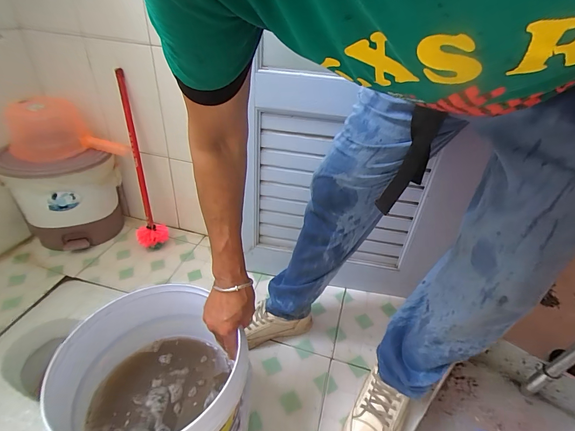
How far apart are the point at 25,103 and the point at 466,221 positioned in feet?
3.783

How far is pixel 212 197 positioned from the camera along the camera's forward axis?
16.47 inches

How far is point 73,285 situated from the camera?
2.629 ft

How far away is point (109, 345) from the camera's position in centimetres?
50.3

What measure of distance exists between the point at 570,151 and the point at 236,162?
14.55 inches

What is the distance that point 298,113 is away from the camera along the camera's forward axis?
655 millimetres

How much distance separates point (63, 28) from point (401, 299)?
3.696 ft

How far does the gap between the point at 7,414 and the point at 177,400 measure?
356 mm

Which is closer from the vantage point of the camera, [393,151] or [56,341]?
[393,151]

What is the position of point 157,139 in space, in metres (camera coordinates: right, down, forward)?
(-0.365, -0.213, 0.867)

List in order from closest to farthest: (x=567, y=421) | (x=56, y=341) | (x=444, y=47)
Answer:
(x=444, y=47) < (x=567, y=421) < (x=56, y=341)

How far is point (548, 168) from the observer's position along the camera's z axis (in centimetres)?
31.9

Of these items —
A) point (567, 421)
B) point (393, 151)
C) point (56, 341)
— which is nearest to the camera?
point (393, 151)

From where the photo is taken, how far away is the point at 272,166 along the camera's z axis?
2.429 ft

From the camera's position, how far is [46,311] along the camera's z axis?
73.0cm

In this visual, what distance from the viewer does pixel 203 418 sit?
0.365m

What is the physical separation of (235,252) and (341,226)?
0.656ft

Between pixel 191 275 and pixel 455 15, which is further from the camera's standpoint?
pixel 191 275

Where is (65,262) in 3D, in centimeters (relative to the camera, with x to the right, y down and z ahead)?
(-61.0, 13.0, 84.8)

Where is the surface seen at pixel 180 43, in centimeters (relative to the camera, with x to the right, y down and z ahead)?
(-9.1, -14.7, 26.3)

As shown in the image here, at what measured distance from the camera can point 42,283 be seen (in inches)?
30.62

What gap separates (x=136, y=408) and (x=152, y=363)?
3.15 inches

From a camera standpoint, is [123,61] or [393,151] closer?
[393,151]
